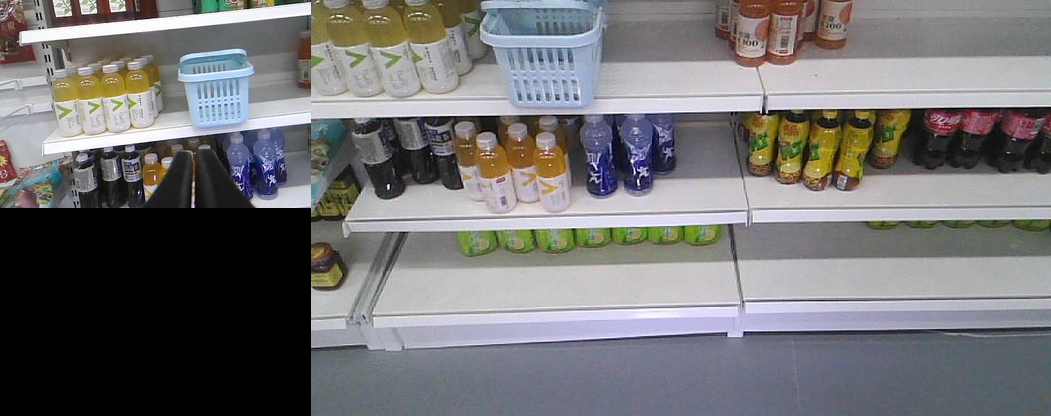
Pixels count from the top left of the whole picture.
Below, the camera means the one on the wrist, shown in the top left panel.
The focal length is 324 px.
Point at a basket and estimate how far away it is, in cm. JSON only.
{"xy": [220, 101], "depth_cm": 83.0}
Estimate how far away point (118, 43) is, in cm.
117.6
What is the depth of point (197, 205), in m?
0.107
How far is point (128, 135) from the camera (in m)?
0.882
